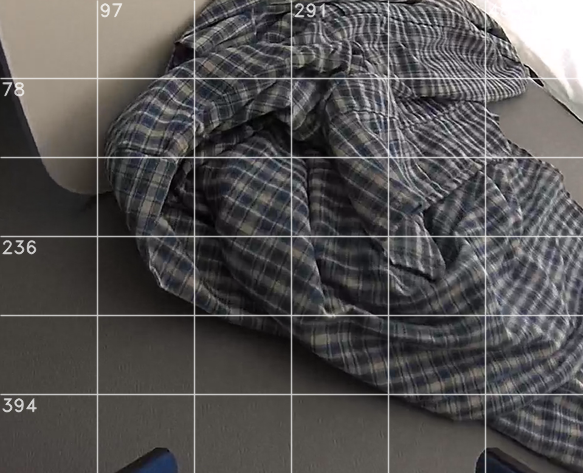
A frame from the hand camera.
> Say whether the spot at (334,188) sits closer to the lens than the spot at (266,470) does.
No.
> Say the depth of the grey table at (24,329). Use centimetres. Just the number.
19.3
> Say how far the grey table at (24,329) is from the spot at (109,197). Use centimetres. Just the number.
8.6
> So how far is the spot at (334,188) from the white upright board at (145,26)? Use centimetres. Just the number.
12.3
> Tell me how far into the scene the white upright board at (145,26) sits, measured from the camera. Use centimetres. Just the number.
19.3
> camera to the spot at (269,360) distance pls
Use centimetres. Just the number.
20.4
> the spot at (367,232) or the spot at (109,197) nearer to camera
spot at (367,232)
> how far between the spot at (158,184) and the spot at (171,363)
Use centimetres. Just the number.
8.0
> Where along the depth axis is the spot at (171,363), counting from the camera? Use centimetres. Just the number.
19.7
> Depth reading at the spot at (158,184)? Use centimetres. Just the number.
19.2
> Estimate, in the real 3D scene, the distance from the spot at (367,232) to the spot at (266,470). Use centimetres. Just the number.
11.7
